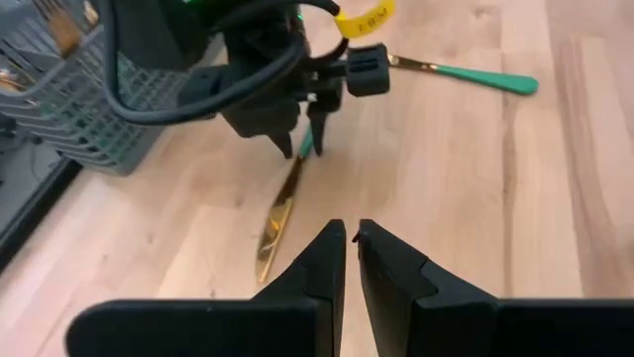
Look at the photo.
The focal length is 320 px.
The photo places the spot at pixel (x=88, y=110) at a depth of 0.335 metres.
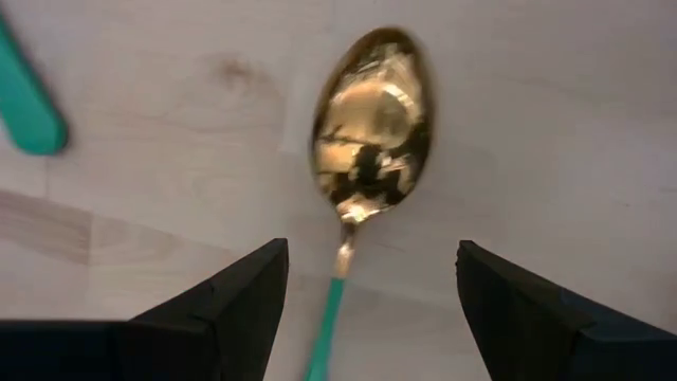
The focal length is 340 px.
The photo places the spot at pixel (x=517, y=241) at a depth of 0.134 metres.
